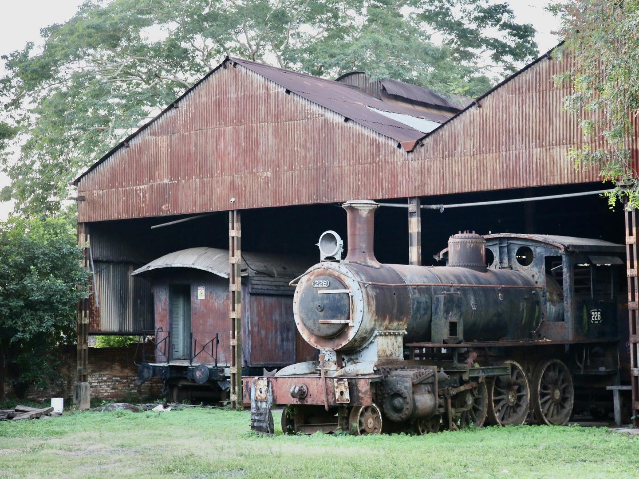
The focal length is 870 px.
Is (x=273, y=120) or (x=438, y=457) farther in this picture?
(x=273, y=120)

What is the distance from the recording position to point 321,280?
13.1 meters

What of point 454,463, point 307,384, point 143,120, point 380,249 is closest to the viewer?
point 454,463

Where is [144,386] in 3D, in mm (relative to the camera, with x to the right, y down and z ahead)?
(-4977, 4183, 24715)

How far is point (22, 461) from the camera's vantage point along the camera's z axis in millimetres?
10898

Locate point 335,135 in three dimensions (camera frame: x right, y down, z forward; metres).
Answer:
(0.36, -2.31, 19.28)

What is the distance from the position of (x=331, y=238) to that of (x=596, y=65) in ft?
19.5

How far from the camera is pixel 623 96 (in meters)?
14.5

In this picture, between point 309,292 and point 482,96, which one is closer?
point 309,292

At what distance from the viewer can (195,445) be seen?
12.4m

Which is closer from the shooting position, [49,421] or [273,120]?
[49,421]

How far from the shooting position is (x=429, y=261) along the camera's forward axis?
25207 mm

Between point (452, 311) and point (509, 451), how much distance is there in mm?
3173

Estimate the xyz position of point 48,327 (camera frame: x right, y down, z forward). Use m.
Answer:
(-6.55, 2.13, 21.05)

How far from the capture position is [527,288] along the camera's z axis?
50.0ft

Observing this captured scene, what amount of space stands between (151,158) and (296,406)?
35.2ft

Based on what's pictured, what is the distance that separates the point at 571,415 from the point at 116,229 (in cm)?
1337

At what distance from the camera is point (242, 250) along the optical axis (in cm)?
2488

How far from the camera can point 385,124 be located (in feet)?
67.7

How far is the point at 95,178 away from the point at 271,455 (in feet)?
46.2

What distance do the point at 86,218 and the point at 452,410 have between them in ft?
43.3

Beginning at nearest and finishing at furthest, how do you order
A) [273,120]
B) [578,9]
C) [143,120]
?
[578,9]
[273,120]
[143,120]

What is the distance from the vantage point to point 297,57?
114 feet
